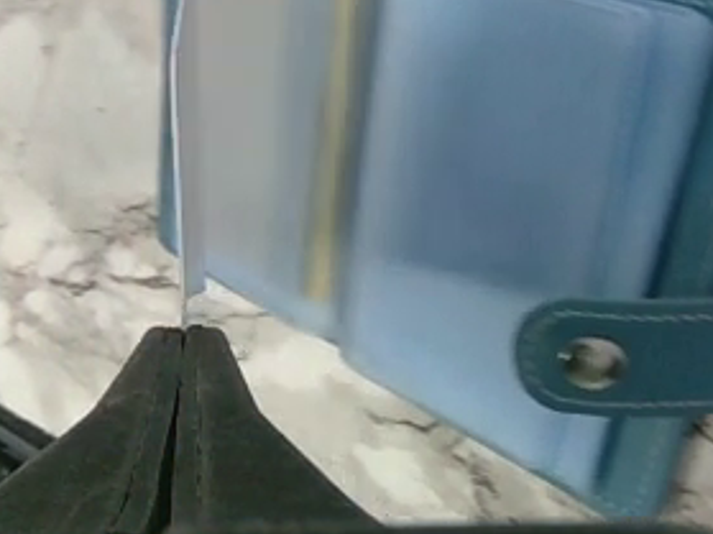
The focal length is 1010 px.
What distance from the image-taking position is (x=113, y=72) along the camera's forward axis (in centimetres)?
29.5

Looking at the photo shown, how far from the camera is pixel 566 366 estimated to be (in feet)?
0.556

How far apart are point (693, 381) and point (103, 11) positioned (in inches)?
7.93

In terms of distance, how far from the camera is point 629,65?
17.8 cm

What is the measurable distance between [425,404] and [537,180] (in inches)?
2.40

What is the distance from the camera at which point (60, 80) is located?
0.316 metres

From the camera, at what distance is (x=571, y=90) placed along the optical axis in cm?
18.6

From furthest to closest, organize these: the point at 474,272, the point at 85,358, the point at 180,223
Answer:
1. the point at 85,358
2. the point at 180,223
3. the point at 474,272

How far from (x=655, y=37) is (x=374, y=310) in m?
0.090

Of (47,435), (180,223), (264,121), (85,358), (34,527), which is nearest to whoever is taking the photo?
(34,527)

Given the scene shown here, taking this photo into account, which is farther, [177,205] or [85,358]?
[85,358]

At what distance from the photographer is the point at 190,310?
29.8 cm

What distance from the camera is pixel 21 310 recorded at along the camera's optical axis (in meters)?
0.376

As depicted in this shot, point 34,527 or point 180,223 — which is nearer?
point 34,527

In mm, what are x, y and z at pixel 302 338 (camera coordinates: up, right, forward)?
(-19, -15, 269)

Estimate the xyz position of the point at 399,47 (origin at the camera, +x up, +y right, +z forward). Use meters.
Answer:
(0.046, 0.009, 0.209)

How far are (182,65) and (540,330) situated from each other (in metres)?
0.137

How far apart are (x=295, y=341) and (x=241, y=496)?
18.8 centimetres

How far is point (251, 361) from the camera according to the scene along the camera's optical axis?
28.7cm

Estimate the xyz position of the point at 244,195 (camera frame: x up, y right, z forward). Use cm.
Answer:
(1.9, -2.9, 25.8)

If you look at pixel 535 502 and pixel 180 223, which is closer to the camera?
pixel 535 502

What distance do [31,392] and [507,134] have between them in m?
0.259

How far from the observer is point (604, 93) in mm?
182
